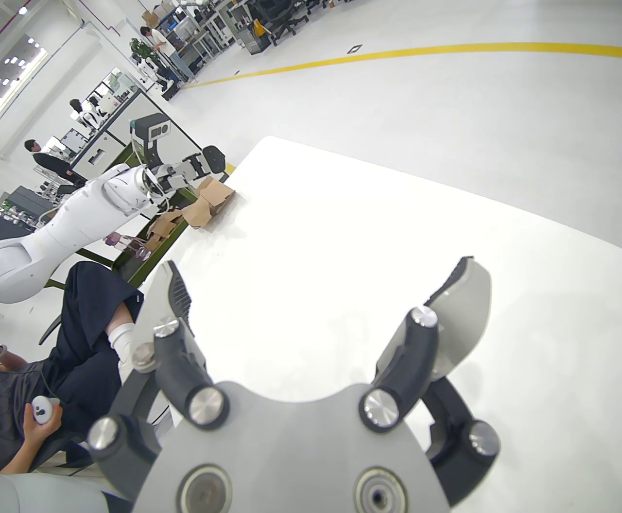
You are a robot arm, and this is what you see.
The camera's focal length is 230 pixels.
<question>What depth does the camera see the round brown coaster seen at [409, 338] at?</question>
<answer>I don't see a round brown coaster.</answer>
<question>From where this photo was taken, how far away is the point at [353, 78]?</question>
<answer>1.85 m.</answer>
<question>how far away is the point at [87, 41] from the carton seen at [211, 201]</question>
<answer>7.22 m.</answer>
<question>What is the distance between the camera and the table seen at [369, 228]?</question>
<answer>0.38 m.</answer>
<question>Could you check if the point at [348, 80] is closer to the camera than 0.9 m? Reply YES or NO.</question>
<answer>NO.</answer>
